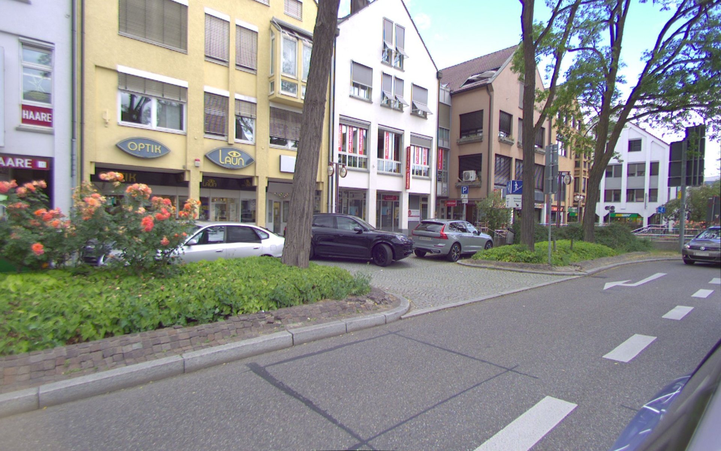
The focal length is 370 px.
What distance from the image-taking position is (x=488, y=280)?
9.72 m

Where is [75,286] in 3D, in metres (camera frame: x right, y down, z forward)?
(-3.39, 0.76, 4.51)

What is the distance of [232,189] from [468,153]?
18.8 m

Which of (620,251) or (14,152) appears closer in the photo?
(14,152)

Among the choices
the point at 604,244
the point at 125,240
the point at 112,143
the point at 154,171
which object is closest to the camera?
the point at 125,240

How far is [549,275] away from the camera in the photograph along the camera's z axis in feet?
35.2

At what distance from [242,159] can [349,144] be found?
23.1 feet

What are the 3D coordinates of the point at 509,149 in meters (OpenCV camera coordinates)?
(12.15, -5.47, 29.57)

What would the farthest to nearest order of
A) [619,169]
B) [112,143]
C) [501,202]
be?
[619,169] > [501,202] > [112,143]

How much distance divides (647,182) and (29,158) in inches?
2438

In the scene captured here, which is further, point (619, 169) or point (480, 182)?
point (619, 169)

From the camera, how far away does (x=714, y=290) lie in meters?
8.62

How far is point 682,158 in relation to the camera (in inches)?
761

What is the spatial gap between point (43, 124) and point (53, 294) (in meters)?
12.3

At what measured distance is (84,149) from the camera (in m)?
13.8

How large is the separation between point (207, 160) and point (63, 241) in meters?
12.6

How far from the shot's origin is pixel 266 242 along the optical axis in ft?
32.4

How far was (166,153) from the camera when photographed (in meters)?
15.7

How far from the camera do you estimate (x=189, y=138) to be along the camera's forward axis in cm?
1620

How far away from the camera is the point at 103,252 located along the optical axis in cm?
520

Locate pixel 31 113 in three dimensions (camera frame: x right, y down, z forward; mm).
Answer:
(-11259, -3610, 12963)

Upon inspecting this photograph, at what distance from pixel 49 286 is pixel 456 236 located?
13.1m

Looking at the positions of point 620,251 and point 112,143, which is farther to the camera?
point 620,251
